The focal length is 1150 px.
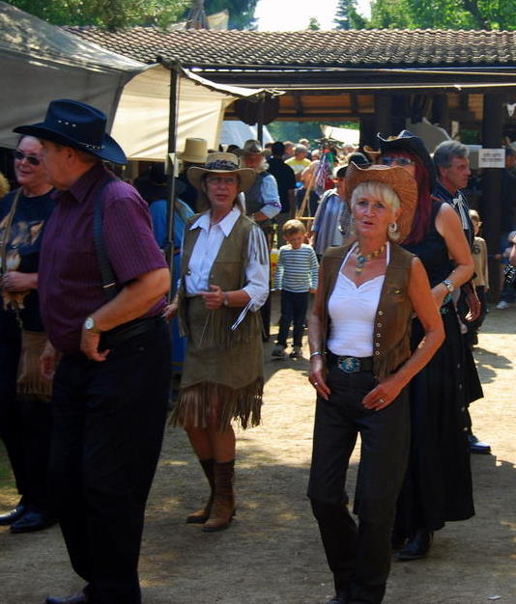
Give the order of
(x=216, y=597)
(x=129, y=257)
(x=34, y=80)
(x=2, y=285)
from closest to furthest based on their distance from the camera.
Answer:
(x=129, y=257) → (x=216, y=597) → (x=2, y=285) → (x=34, y=80)

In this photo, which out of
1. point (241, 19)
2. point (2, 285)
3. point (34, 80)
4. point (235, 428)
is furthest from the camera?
point (241, 19)

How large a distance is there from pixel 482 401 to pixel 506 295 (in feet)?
22.0

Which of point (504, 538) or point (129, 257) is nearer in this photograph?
point (129, 257)

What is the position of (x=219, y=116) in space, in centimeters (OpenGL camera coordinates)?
(-37, 179, -1110)

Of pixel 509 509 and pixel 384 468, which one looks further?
pixel 509 509

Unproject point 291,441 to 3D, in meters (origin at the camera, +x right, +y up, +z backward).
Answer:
(0.22, -0.94, -7.75)

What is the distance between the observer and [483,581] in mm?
4902

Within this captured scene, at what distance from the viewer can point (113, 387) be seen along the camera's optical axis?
4.09 meters

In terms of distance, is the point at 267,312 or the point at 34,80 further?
the point at 267,312

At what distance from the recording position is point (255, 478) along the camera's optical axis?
6758 millimetres

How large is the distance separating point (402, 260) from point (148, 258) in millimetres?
983

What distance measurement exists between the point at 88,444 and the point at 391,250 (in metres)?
1.35

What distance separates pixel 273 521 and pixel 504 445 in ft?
7.79

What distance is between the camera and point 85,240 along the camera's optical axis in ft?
13.3

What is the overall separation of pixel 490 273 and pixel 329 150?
12.7ft

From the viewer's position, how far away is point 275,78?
18141 mm

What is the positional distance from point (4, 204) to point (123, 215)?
195cm

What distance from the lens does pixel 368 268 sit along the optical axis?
4387 millimetres

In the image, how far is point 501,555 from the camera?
529 cm

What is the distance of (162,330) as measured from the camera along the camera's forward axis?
14.1 ft

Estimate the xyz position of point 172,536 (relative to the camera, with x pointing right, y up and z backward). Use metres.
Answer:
(-0.42, -1.14, -5.61)

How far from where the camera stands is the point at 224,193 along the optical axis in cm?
584
